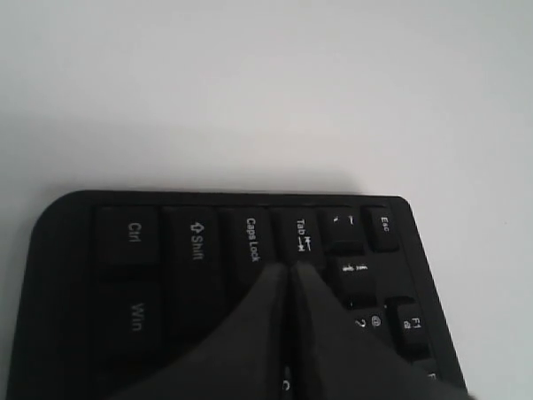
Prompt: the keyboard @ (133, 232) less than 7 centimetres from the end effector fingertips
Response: Yes

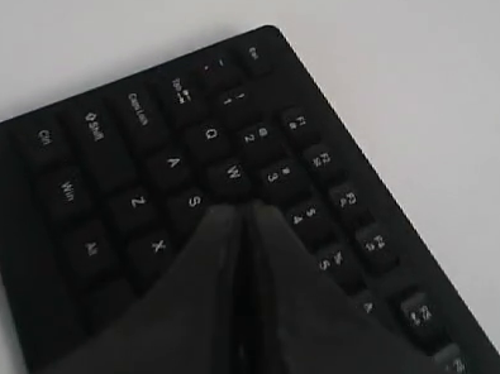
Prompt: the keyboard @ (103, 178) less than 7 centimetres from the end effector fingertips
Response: No

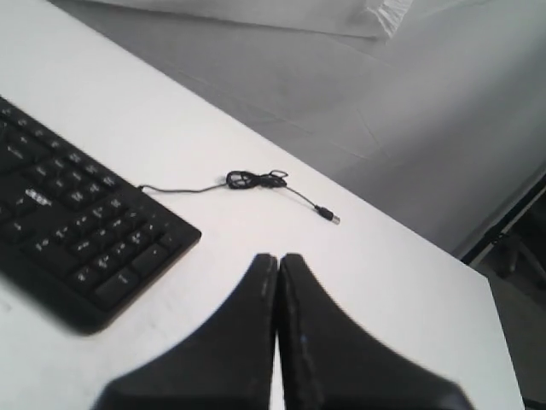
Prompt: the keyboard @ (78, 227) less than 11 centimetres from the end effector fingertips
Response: No

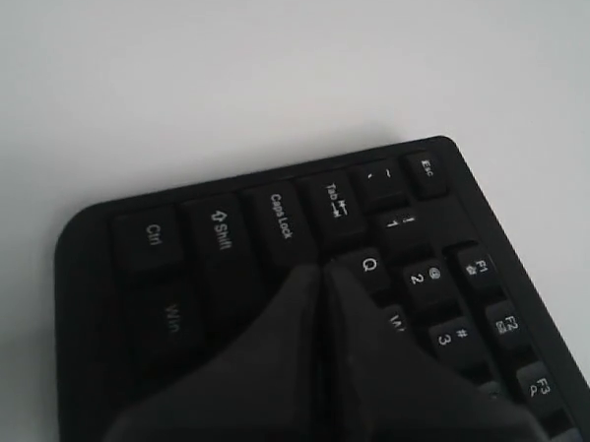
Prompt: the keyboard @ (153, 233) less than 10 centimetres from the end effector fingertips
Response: Yes

